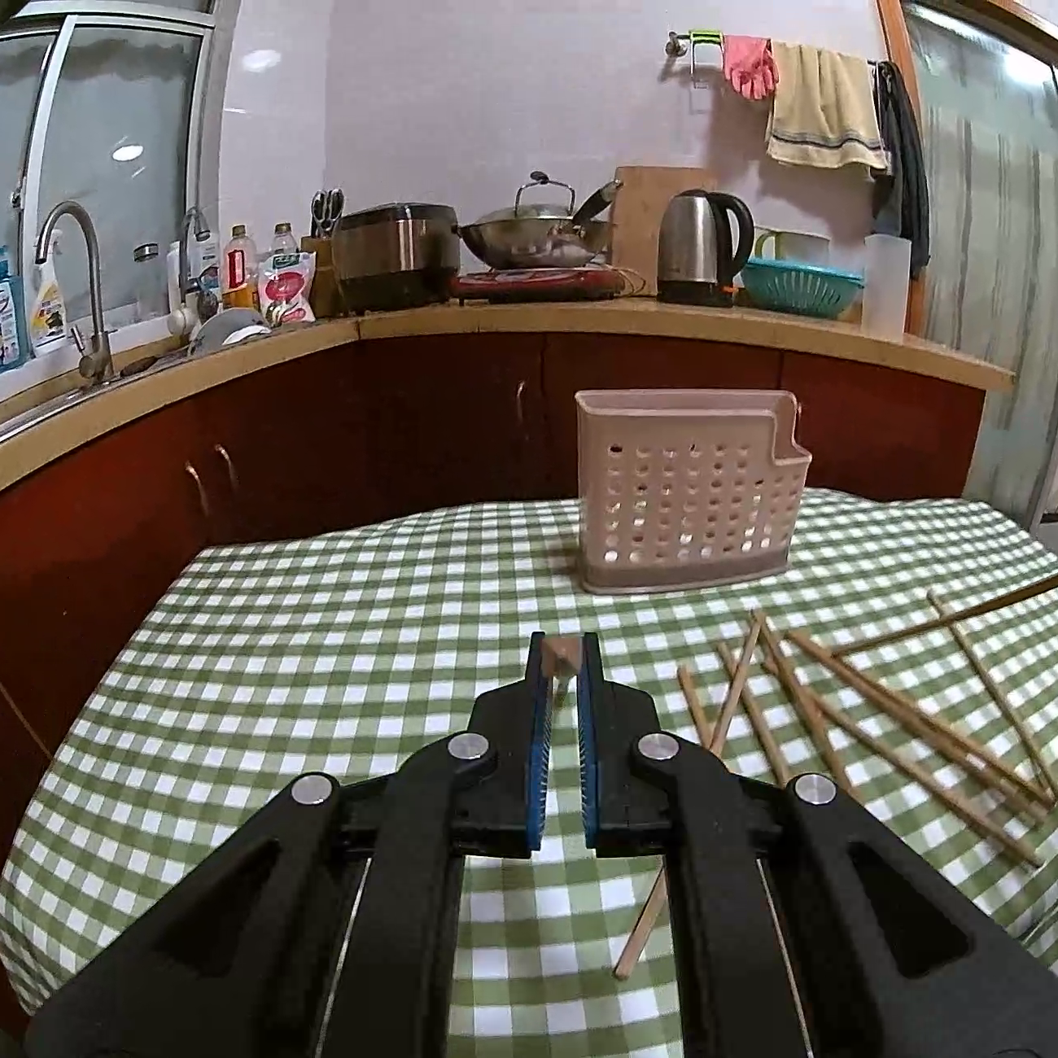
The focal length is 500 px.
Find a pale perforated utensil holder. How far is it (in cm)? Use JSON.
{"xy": [688, 479], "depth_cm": 34.6}
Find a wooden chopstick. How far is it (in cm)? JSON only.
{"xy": [960, 637], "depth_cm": 30.7}
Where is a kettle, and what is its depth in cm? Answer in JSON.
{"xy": [697, 262], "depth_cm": 79.5}
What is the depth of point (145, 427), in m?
0.429
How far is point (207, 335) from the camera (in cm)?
67.7
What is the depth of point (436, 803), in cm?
6.3
